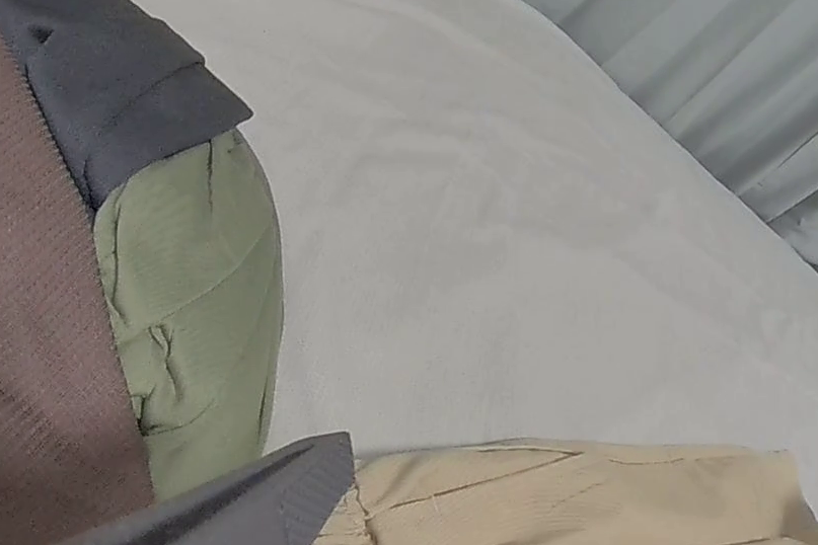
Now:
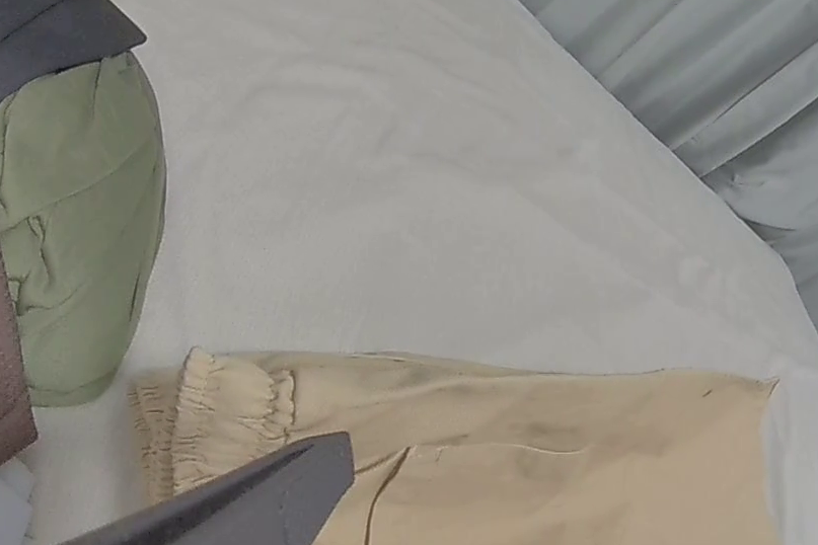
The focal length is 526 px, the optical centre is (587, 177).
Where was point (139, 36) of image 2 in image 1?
[245, 112]
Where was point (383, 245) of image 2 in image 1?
[499, 322]
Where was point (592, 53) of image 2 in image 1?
[657, 102]
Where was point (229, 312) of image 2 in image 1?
[358, 407]
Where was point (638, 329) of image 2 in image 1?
[734, 390]
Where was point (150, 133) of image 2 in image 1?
[268, 219]
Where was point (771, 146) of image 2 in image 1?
out of view
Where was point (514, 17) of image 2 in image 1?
[582, 69]
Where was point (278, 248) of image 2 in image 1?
[400, 334]
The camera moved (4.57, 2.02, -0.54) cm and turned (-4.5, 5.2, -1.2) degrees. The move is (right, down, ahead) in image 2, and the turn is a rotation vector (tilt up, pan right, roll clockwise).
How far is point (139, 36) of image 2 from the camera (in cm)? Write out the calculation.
Same point in image 1: (245, 112)
Lens distortion: too large to triangulate
Depth ≈ 21.8 cm
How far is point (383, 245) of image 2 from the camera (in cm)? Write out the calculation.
Same point in image 1: (499, 322)
Lens distortion: too large to triangulate
Depth ≈ 32.7 cm
